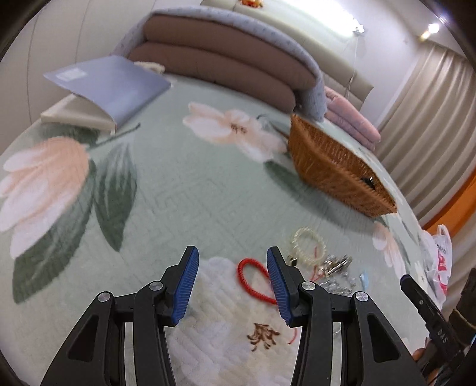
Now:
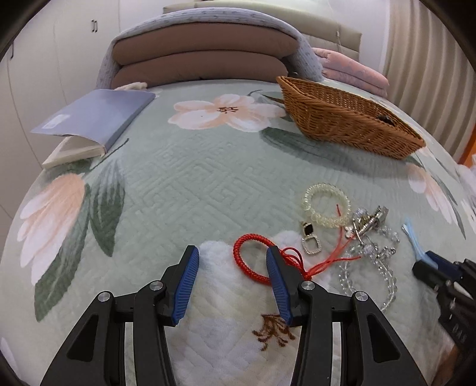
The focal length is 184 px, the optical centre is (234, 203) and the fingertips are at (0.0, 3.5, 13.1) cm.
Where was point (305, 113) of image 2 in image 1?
[308, 160]
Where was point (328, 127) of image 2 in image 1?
[322, 178]
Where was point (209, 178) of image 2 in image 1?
[219, 197]
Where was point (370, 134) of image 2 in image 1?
[353, 193]
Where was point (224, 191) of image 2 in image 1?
[231, 213]
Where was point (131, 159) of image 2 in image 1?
[144, 149]
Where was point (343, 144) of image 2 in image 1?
[328, 193]
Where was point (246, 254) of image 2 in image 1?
[247, 274]
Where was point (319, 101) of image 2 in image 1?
[322, 152]
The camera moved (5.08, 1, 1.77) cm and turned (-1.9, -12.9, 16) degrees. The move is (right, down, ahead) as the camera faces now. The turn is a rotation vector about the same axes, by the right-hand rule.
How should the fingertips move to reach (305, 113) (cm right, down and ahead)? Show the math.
Match in image 1: (308, 160)
Lens distortion: too large to triangulate
Depth by eye ≈ 21.1 cm
Right of the camera ≈ 9.5 cm
Down from the camera ≈ -12.0 cm
From the fingertips = (right, down, depth) - fingertips = (9.5, -12.0, 21.1) - (0.0, 3.5, 13.1) = (9.5, -15.5, 8.0) cm
Between the fingers? no
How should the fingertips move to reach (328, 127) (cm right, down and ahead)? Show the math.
Match in image 1: (322, 178)
Lens distortion: too large to triangulate
Depth by eye ≈ 21.2 cm
Right of the camera ≈ 12.9 cm
Down from the camera ≈ -10.4 cm
From the fingertips = (right, down, depth) - fingertips = (12.9, -10.4, 21.2) - (0.0, 3.5, 13.1) = (12.9, -13.9, 8.1) cm
Between the fingers? no
